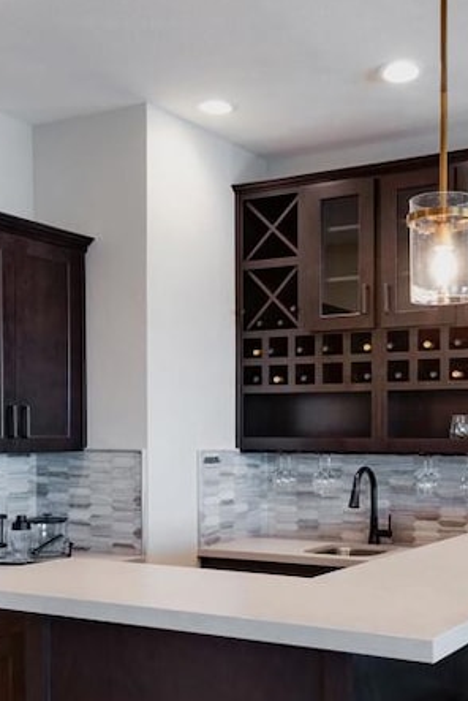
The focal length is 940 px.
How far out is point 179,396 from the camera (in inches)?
180

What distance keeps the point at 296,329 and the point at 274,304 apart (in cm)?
19

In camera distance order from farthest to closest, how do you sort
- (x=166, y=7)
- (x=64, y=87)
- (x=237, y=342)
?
1. (x=237, y=342)
2. (x=64, y=87)
3. (x=166, y=7)

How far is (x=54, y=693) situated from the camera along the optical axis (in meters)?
2.27

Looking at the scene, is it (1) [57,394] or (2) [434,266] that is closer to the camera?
(2) [434,266]

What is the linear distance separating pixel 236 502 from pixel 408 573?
2.58 m

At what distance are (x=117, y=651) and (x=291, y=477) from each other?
9.95ft

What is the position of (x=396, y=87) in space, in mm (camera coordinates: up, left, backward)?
(1142, -712, -4189)

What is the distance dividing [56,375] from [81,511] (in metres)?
0.66

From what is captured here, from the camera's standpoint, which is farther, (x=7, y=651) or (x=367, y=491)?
(x=367, y=491)

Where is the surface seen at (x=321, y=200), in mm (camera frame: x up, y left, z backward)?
(749, -445, -4792)

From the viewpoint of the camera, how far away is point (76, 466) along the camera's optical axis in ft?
14.7

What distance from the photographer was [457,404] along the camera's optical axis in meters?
4.74

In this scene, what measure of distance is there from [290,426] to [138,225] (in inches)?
58.5

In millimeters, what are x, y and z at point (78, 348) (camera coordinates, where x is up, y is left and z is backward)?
(2, 730, -4492)

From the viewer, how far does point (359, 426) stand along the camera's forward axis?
503 centimetres

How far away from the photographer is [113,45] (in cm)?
377

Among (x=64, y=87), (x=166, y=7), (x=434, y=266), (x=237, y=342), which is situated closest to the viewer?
(x=434, y=266)

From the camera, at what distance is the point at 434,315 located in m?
4.46

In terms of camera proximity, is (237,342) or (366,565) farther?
(237,342)

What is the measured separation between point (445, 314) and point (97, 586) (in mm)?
2696

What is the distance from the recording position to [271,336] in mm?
4953

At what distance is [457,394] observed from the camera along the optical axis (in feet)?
15.5
